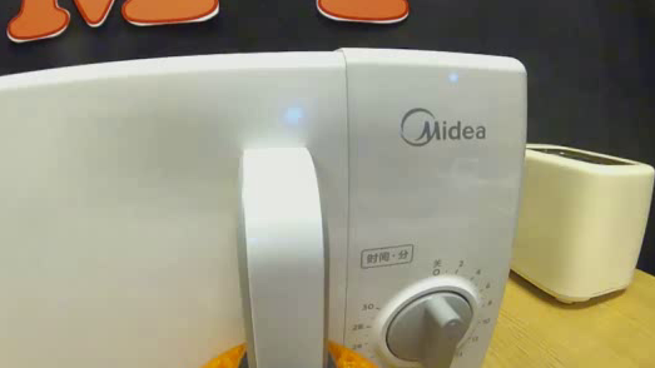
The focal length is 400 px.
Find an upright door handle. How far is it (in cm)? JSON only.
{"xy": [282, 243], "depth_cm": 9.8}
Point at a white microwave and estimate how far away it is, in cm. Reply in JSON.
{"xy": [40, 257], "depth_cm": 12.1}
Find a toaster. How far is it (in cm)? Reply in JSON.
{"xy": [584, 218], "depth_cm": 28.7}
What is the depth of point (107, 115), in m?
0.113
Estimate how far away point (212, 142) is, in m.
0.118
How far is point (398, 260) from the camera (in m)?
0.130
